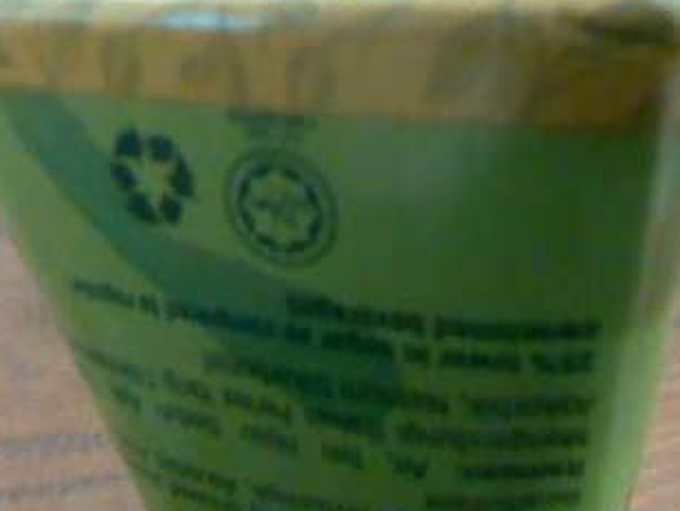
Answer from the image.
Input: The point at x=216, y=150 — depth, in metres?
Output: 0.047 metres from the camera.
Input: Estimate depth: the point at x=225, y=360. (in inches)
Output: 2.1 inches.
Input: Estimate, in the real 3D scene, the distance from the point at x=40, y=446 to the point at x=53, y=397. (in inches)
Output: Approximately 0.6 inches.
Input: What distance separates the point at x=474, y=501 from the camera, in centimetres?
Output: Its depth is about 5.4 centimetres.
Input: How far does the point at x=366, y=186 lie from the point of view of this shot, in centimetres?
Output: Maybe 4.5 centimetres.
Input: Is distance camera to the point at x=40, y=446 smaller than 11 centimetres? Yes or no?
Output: no
